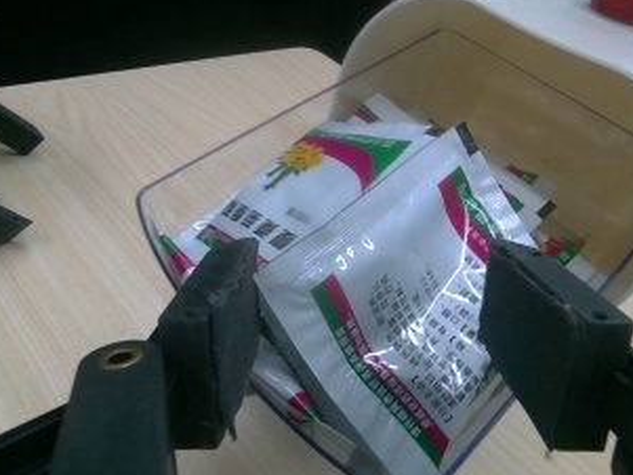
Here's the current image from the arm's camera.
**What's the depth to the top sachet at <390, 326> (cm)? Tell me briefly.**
It's about 11.9 centimeters away.

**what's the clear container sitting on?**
a light wood-grain tabletop

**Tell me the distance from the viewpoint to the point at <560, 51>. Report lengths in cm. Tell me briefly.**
The camera is 12.9 centimeters from the point at <560, 51>.

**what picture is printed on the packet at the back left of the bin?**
It has a yellow flower with a green stem printed on it.

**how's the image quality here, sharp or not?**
It's a bit soft and grainy, with glare on the shiny packets.

